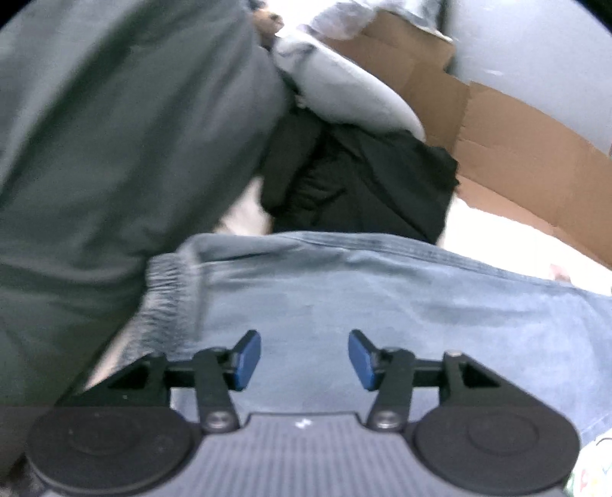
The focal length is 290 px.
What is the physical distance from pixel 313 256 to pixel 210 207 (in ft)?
0.435

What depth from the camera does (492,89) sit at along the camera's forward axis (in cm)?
38.9

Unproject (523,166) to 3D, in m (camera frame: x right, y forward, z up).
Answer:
(0.444, 0.427, 0.186)

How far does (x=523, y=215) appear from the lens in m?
0.441

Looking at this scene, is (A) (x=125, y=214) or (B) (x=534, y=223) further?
(B) (x=534, y=223)

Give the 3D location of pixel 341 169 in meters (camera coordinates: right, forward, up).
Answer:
(0.040, 0.333, 0.108)

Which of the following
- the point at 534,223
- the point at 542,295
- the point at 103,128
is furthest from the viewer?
the point at 534,223

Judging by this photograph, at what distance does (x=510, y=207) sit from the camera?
452 mm

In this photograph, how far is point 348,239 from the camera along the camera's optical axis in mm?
301

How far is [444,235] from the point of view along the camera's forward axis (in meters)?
0.353

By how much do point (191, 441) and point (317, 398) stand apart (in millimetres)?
182

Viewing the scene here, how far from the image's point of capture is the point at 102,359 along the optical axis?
0.230 metres

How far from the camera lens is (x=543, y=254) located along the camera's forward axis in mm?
327

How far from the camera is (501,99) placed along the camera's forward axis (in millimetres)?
388

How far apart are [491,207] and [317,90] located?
0.384 meters

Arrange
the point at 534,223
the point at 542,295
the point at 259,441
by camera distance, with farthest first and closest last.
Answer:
the point at 534,223
the point at 542,295
the point at 259,441

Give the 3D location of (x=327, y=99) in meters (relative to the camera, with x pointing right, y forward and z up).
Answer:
(0.023, 0.316, 0.202)

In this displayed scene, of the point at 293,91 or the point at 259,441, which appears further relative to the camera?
the point at 293,91

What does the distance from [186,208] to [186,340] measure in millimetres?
141

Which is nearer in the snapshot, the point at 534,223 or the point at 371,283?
the point at 371,283

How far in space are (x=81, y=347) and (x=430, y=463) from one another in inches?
12.45

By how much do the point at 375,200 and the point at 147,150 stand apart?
262 millimetres

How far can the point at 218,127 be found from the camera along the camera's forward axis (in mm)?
269
